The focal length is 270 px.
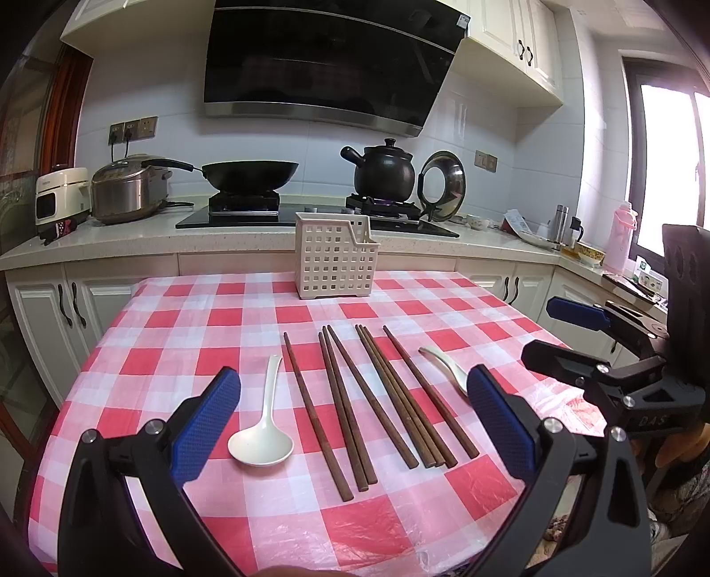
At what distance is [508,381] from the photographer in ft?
1.065

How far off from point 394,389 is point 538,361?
19.3 centimetres

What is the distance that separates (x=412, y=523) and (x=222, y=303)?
17.08 inches

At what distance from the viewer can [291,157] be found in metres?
1.027

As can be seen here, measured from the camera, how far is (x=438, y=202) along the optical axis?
1050mm

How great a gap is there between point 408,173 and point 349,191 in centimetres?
38.7

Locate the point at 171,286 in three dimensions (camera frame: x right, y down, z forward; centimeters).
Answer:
(-37.7, -1.1, 47.6)

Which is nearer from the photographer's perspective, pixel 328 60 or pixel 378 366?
pixel 378 366

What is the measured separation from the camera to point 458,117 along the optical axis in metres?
1.145

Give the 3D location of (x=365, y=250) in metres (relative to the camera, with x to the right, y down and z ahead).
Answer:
(0.021, -0.077, 0.498)

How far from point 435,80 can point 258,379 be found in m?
1.176

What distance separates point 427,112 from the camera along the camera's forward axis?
0.955m

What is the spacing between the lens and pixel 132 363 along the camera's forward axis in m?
0.262

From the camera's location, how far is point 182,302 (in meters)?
0.425

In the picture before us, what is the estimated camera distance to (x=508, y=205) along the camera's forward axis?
1.436 meters

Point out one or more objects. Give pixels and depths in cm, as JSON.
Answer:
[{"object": "white slotted holder", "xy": [332, 257], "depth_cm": 48.1}, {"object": "desk", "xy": [178, 320], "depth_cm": 37.2}]

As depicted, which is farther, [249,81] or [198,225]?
[249,81]

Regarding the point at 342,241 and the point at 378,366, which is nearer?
the point at 378,366
